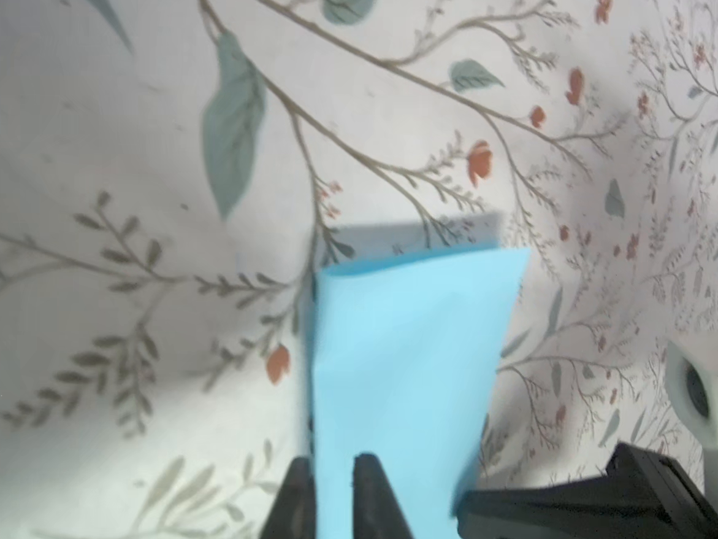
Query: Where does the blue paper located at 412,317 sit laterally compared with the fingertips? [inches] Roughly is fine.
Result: right by 1 in
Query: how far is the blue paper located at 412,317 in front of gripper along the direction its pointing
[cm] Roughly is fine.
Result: approximately 6 cm
